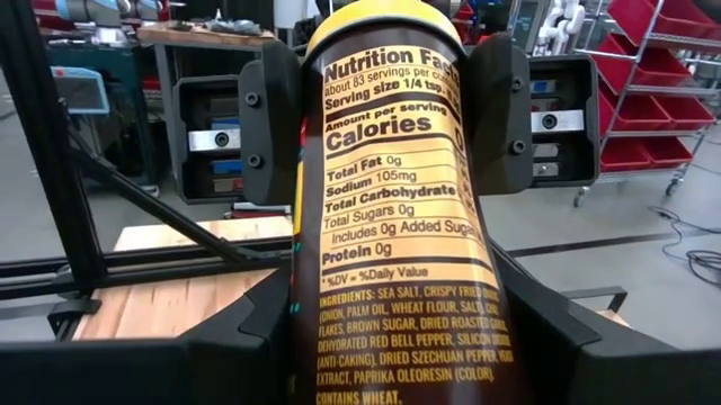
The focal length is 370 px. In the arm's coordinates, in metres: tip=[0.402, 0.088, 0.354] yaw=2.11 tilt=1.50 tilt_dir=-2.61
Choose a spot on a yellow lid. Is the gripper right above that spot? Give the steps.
Yellow lid: pixel (339, 20)
Where the gripper would land: (397, 265)
Error right in the picture ≈ -0.019 m
Error up in the picture ≈ 0.017 m
Picture right, in the arm's axes = (cos(yaw), sin(yaw)) = (cos(2.11), sin(2.11)) = (-0.513, 0.858)
Picture up, in the arm's axes = (-sin(yaw), cos(yaw)) = (-0.858, -0.513)
Move = error right * picture right + error up * picture up = -0.019 * (-0.513, 0.858) + 0.017 * (-0.858, -0.513) = (-0.005, -0.025) m
New position = tip + move = (0.402, 0.088) + (-0.005, -0.025) = (0.397, 0.063) m
Length of the move = sqrt((-0.005)^2 + (-0.025)^2) = 0.025 m
Lined up (within 0.02 m)? 0.025 >= 0.02, so no
